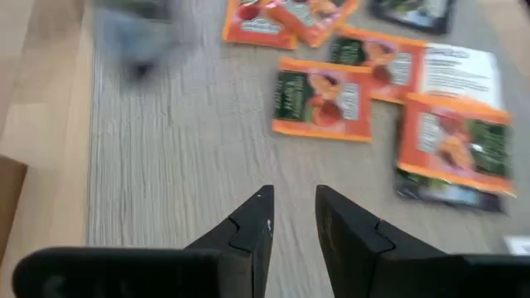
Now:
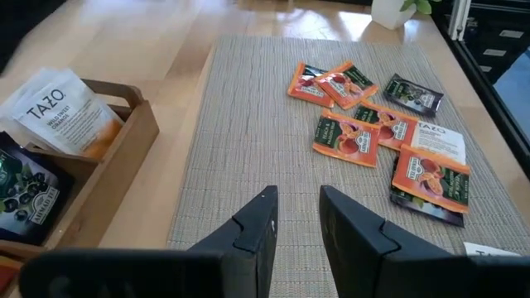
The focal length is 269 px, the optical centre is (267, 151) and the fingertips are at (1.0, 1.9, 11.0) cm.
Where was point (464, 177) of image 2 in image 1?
[499, 130]
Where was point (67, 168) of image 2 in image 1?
out of view
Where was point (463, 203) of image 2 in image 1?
[501, 175]
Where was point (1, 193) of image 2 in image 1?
out of view
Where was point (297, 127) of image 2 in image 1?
[247, 97]
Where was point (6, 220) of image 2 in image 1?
out of view
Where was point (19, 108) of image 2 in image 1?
out of view
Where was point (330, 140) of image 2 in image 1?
[298, 110]
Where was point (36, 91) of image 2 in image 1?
out of view
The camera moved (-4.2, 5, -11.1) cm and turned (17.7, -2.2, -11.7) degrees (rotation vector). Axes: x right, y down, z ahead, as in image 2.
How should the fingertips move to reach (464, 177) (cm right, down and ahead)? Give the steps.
Same point in image 1: (499, 130)
Lens distortion: small
Without the rotation = (499, 130) rotated by (-17.7, 2.2, 11.7) degrees = (521, 268)
Disparity in y = 268 − 177 = 91 px
Pixels from centre = 268 − 151 = 117 px
Depth = (focal length × move down − pixels from centre × move ahead) ÷ disparity = (269 × 5 − 117 × (-11.1)) ÷ 91 = (1345 − (-1298.7)) ÷ 91 = 2643.7 ÷ 91 = 29.1 cm
Right of the camera ≈ 21.6 cm
Down from the camera ≈ 2.9 cm
Offset = (right, down, depth) − fingertips = (21.6, 2.9, 29.1) − (1.0, 1.9, 11.0) = (20.6, 1.0, 18.1) cm
Would closing now pinch that exact spot? no
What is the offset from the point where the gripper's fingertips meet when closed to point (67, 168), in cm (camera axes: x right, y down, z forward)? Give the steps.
Same point in image 1: out of view, so can't triangulate
Depth by eye ≈ 23.3 cm
Right of the camera ≈ -17.6 cm
Down from the camera ≈ 1.5 cm
Offset = (right, down, depth) − fingertips = (-17.6, 1.5, 23.3) − (1.0, 1.9, 11.0) = (-18.6, -0.4, 12.3) cm
Would closing now pinch that exact spot? no
